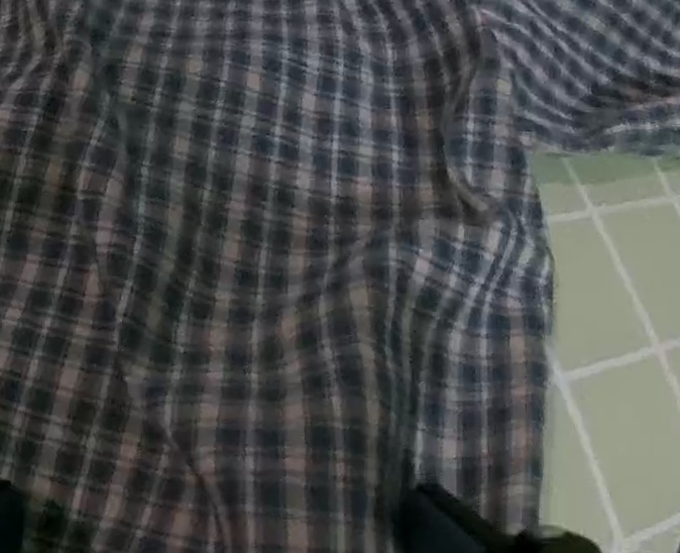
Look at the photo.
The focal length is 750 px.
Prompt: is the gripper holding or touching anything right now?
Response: The dark tips at the bottom edge are over or against the plaid cloth, but I can't tell if they're gripping it.

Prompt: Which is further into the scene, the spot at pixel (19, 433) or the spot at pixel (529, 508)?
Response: spot at pixel (529, 508)

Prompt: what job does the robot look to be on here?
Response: It looks like it's handling or folding a garment laid out flat, though one frame doesn't show which step.

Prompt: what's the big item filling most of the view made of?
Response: Woven fabric, probably cotton

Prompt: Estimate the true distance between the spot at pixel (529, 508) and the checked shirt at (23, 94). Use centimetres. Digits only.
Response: 16.5

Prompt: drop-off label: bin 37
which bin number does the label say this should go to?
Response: It should go to bin 37.

